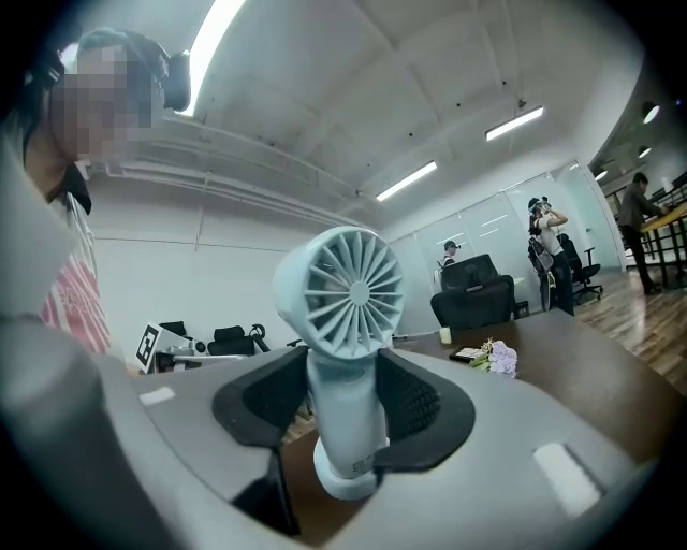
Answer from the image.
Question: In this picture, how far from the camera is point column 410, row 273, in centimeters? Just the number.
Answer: 367.5

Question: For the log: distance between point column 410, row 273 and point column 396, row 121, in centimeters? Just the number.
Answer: 311.6

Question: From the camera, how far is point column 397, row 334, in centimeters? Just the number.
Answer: 377.5

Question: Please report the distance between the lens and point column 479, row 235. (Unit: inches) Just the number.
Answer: 104.9

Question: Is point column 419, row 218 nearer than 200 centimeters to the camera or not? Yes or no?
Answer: No.

